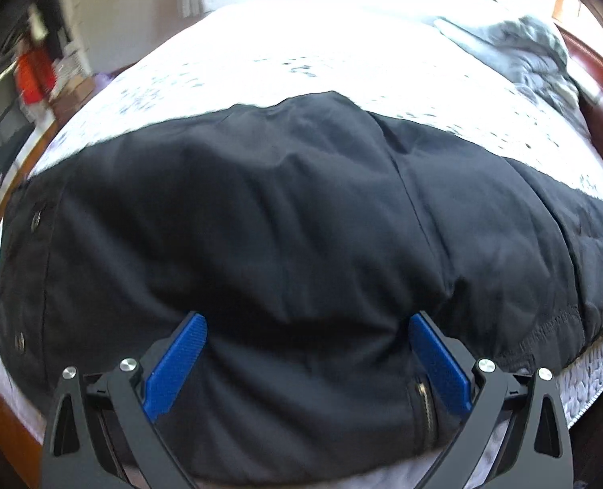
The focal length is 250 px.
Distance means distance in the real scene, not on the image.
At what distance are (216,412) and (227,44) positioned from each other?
0.686 meters

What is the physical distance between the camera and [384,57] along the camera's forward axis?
424 mm

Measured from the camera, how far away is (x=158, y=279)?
0.108 metres

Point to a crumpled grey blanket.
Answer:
(522, 51)

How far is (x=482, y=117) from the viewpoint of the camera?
302 mm

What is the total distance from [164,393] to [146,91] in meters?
0.457

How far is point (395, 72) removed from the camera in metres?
0.363

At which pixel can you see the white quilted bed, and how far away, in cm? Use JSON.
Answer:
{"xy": [305, 64], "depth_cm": 34.0}

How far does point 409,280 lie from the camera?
0.106m

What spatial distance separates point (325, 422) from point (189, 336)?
0.242 ft

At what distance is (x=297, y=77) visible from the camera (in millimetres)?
301

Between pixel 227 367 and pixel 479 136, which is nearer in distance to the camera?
pixel 227 367

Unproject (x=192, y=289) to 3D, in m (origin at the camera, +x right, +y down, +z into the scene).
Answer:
(-0.052, 0.021, 0.109)

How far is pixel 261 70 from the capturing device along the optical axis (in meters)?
0.316

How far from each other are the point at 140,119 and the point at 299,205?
306 mm

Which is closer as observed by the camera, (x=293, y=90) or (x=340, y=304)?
(x=340, y=304)

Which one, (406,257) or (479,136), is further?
(479,136)

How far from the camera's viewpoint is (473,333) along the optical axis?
10.8 cm

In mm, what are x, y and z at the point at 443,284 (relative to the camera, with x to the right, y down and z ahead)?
(71, 20, 107)
